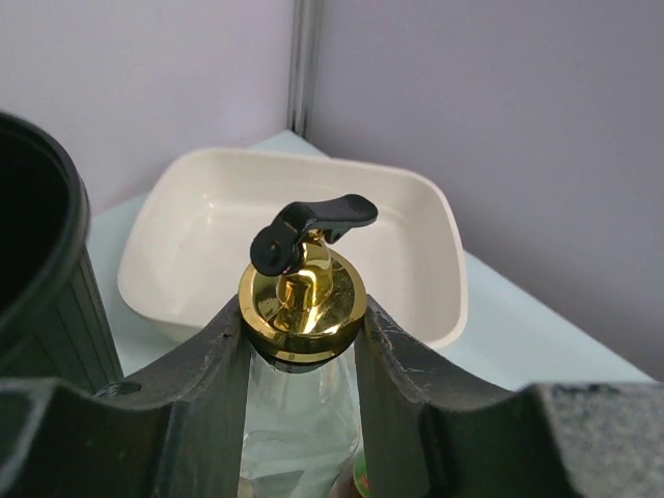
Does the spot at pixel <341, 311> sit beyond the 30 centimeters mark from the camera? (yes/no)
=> No
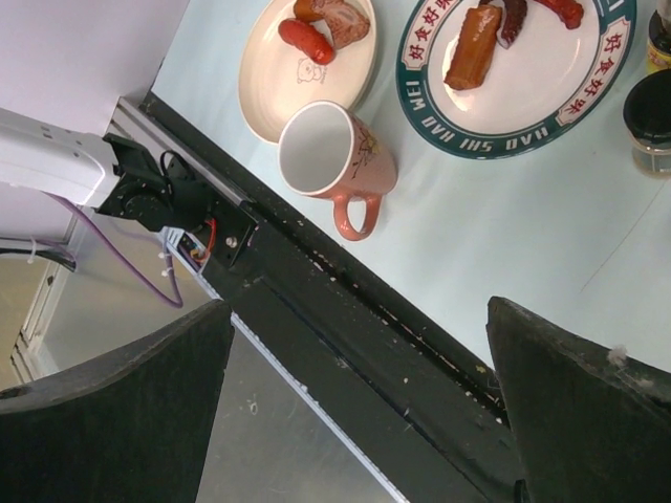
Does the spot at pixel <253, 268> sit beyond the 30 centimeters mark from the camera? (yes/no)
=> Yes
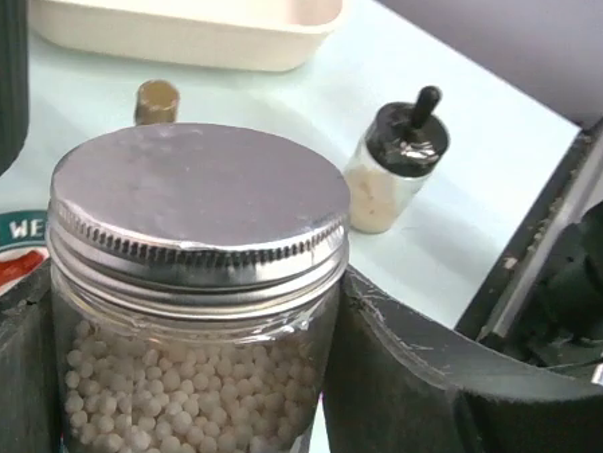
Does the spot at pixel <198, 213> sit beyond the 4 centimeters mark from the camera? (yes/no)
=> Yes
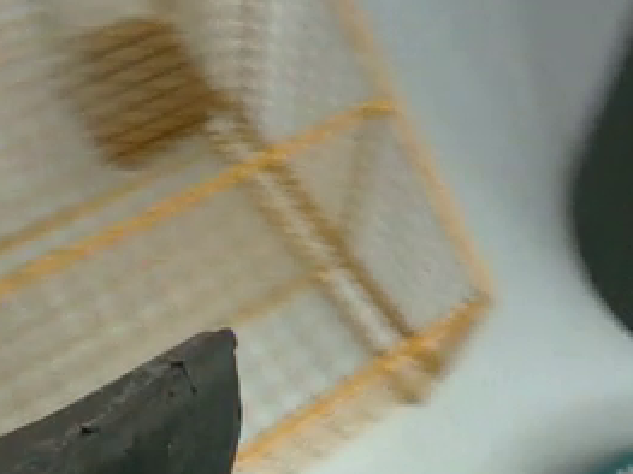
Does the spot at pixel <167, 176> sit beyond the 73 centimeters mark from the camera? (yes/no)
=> No
